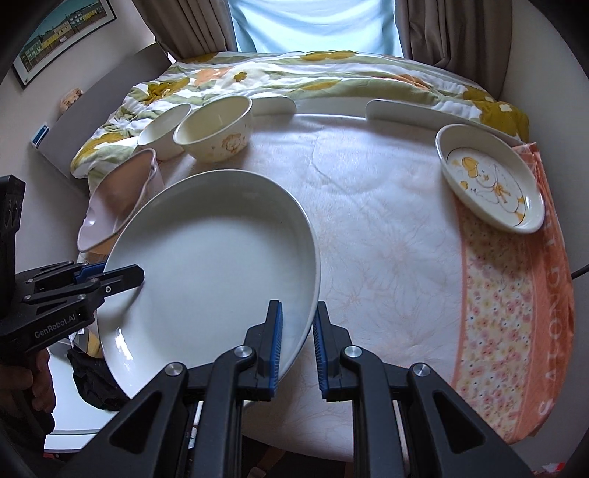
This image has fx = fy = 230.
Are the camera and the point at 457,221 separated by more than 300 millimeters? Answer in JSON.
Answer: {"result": false}
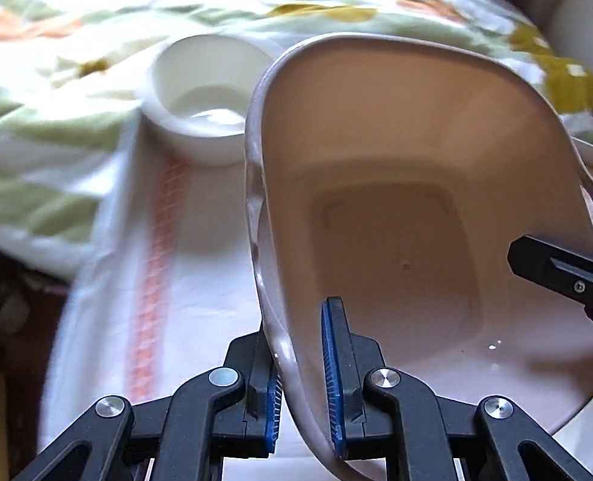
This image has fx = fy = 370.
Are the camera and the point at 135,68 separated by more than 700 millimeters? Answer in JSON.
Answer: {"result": false}
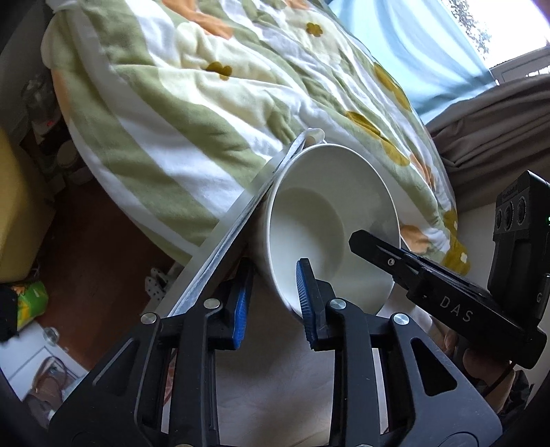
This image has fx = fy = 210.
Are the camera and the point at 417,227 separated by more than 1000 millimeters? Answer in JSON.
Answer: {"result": false}
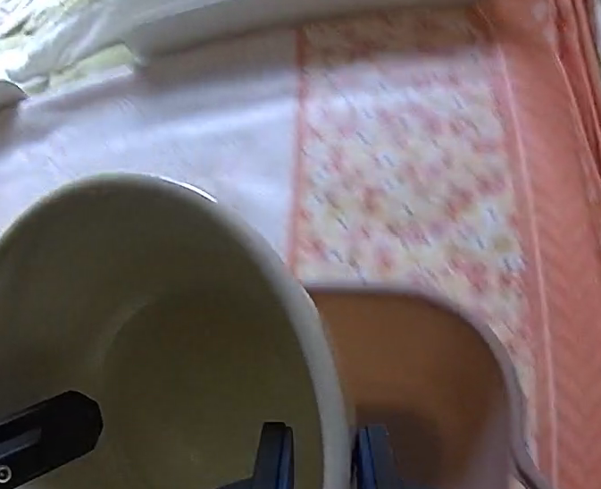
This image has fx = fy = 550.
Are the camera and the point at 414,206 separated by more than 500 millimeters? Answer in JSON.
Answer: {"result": false}
